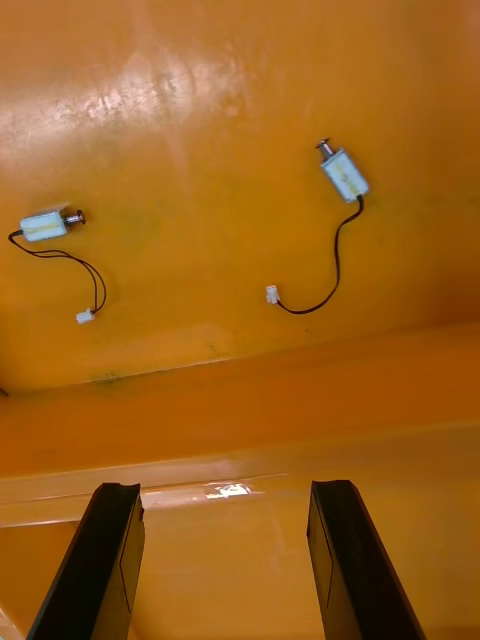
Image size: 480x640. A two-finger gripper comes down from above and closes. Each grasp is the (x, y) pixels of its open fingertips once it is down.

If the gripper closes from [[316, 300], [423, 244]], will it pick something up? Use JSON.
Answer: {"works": false, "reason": "misses"}

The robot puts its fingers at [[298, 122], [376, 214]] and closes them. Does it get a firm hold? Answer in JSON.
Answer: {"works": true}

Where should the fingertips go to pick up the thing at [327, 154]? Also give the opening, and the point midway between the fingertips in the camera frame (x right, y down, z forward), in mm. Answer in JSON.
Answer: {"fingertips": [[306, 193], [373, 145]], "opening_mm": 33, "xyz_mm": [47, -61, 169]}

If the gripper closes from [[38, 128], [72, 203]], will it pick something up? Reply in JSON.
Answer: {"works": false, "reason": "finger_hits_object"}

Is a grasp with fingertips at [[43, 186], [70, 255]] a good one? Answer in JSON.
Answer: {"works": true}

